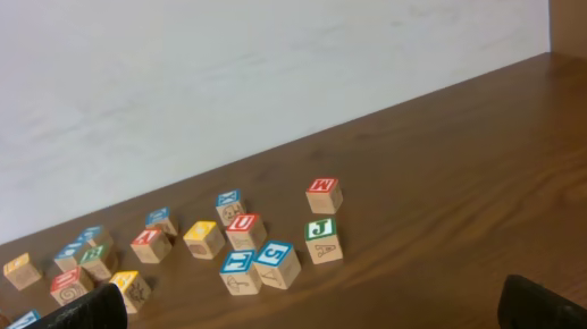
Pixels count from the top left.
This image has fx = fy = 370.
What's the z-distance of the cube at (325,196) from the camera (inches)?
Close to 16.1 in.

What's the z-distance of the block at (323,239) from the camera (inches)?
Close to 13.5 in.

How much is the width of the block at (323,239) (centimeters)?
Approximately 3.0 cm.

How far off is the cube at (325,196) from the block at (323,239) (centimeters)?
approx 7.7 cm

